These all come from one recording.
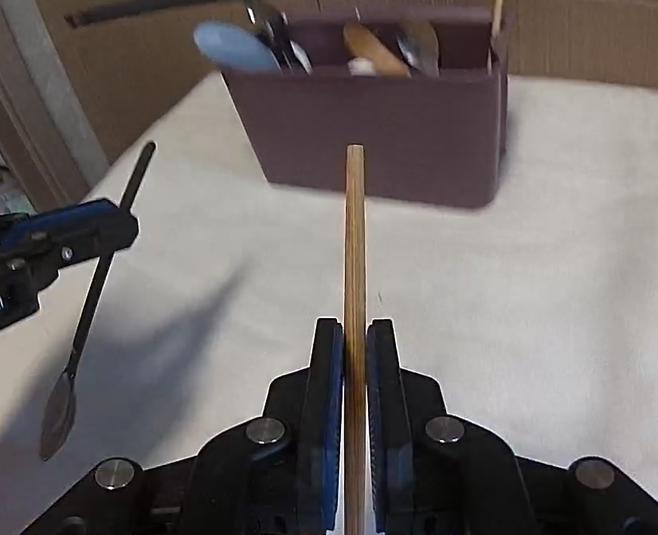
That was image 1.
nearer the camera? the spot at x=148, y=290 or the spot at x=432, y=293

The spot at x=432, y=293.

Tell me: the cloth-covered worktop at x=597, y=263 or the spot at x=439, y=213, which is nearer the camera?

The cloth-covered worktop at x=597, y=263.

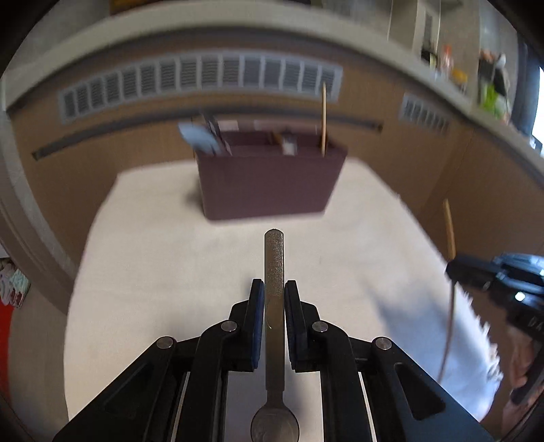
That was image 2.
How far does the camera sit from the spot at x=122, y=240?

About 22.6 centimeters.

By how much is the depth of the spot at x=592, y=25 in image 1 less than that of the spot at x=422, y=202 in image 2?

34.7 centimeters.

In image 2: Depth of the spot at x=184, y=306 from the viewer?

About 18.3 centimeters.

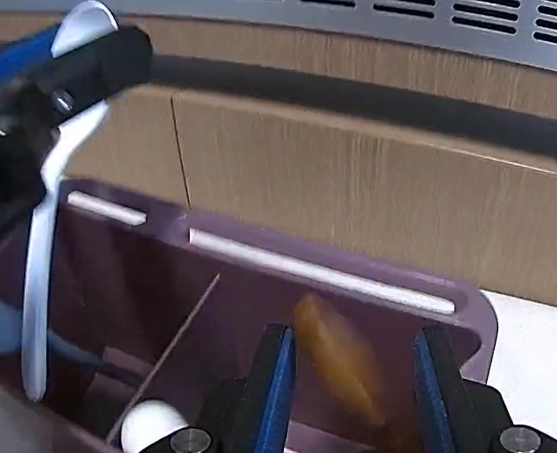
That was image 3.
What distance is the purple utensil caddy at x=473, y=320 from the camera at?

About 15.2 centimeters.

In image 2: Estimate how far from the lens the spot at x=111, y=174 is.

About 34.3 centimeters.

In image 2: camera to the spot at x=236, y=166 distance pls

About 21.5 centimeters.

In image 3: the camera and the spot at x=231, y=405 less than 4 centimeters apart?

No.

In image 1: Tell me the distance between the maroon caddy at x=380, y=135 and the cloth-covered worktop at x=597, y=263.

About 15.3 centimeters.

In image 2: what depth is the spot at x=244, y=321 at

About 8.3 centimeters.

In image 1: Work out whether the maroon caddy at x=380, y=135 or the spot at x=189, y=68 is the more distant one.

The spot at x=189, y=68.

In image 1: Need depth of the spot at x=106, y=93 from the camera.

About 68.8 centimeters.

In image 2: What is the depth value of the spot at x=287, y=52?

About 27.6 centimeters.

